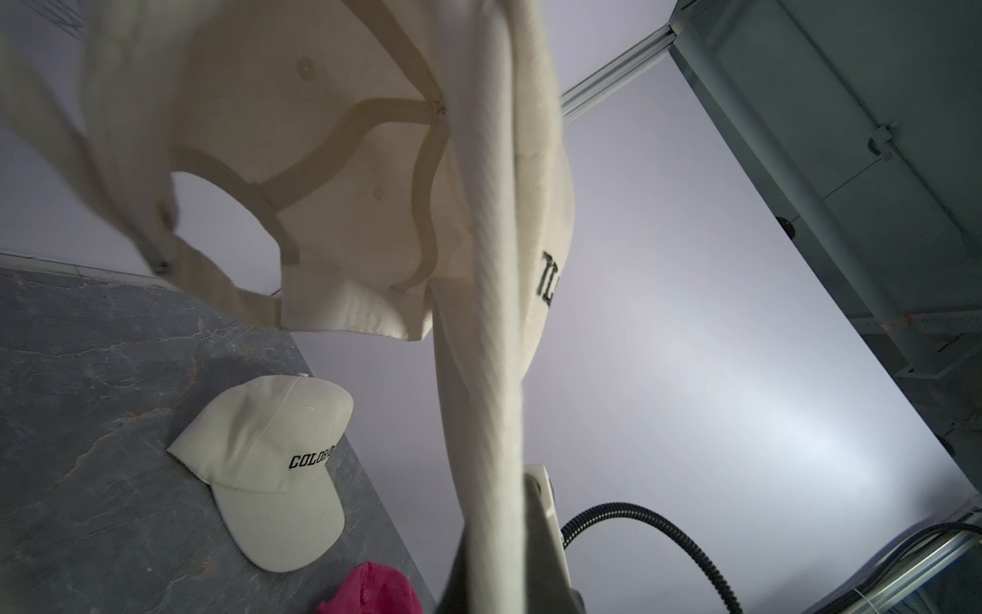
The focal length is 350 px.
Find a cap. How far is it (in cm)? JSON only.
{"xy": [257, 444], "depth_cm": 38.7}
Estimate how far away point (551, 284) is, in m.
0.088
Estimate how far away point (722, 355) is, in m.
0.666
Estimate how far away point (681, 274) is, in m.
0.681
